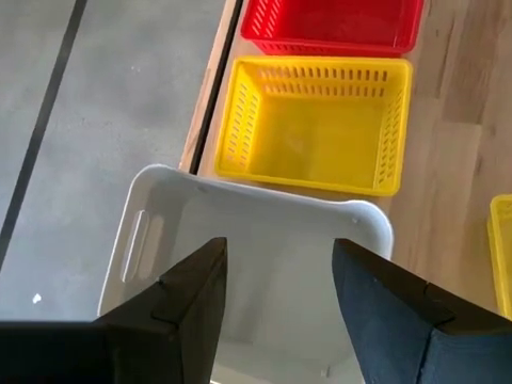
Determine whether the grey-white basket seen at x=243, y=240 lies to the right or left of the gripper in image coordinates.
left

Hey, can you tell whether the yellow basket seen at x=315, y=126 is left or right of the gripper in this picture?
right

If the robot picked up the grey-white basket seen at x=243, y=240, which horizontal direction would it need to carry it to reach the red basket seen at x=331, y=25?
right

In the camera frame, which vertical direction should the end effector take to move toward the red basket seen at x=331, y=25: up or down?
up

Measured from the yellow basket seen at x=315, y=126, is the grey-white basket seen at x=243, y=240 up or down in the camera frame?
down

